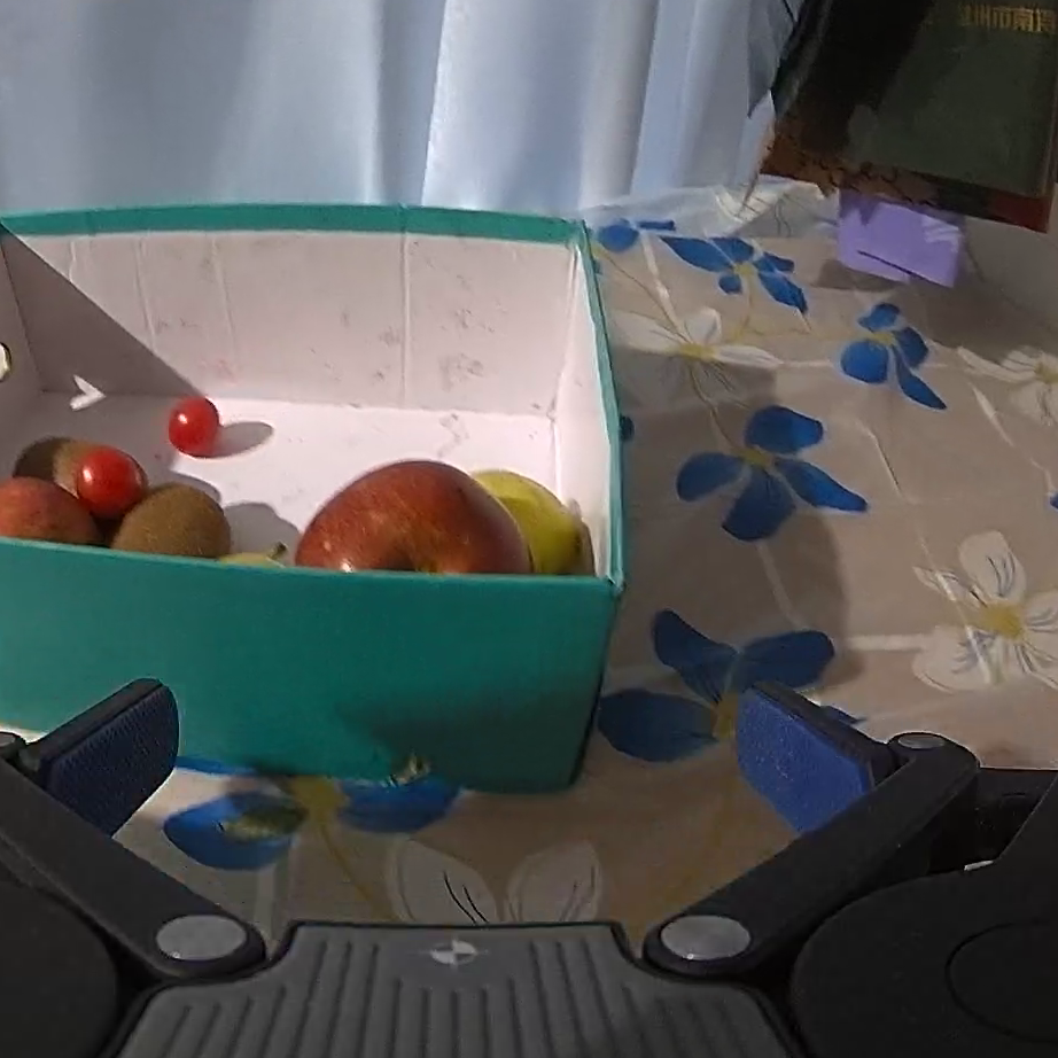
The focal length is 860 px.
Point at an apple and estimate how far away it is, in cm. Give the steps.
Location: (409, 514)
Endpoints: (314, 516), (511, 516)
Apparent size = 511 − 314 = 197 px
Actual size ≈ 5.5 cm
Depth = focal length × actual size ÷ apparent size = 860 × 5.5 ÷ 197 = 24.0 cm
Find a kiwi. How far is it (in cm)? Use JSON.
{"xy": [179, 520], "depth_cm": 31.1}
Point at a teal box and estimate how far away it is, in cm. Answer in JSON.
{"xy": [351, 339], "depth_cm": 39.9}
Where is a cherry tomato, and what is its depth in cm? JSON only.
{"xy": [109, 483], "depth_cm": 30.9}
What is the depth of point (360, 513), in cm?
23.2
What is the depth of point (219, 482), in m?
0.38
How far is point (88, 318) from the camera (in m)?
0.40
